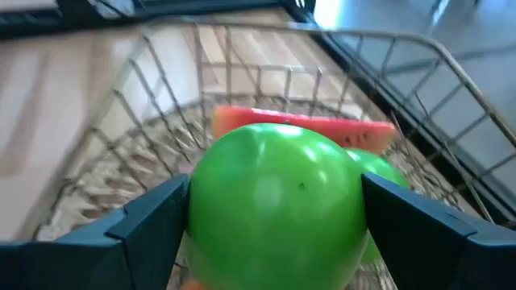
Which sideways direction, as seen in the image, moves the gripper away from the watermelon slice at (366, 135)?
Left

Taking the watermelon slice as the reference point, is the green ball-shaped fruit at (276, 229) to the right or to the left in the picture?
Left

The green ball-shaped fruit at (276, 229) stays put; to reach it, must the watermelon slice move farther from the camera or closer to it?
Closer

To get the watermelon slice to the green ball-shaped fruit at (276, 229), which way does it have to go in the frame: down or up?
Down

